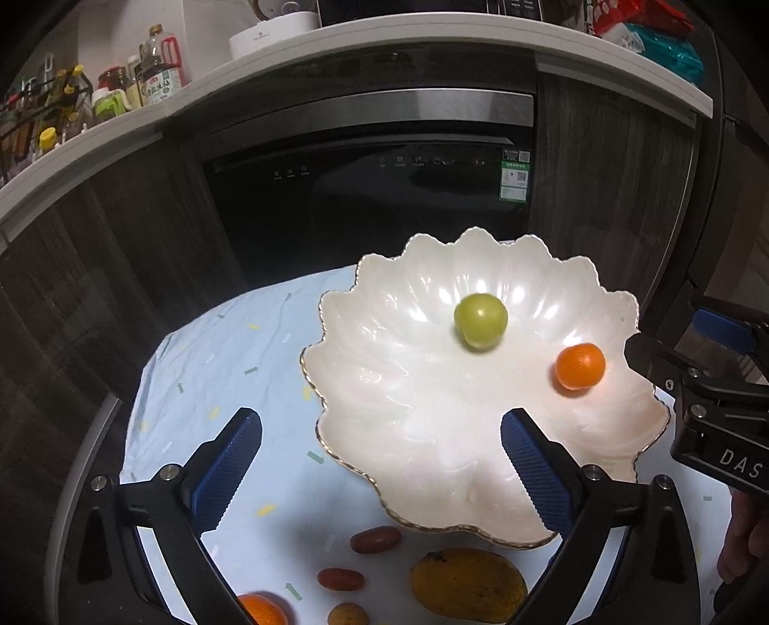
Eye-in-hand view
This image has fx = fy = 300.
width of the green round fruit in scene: 0.048 m
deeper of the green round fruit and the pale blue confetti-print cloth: The green round fruit
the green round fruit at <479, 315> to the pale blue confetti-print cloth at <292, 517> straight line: 0.217 m
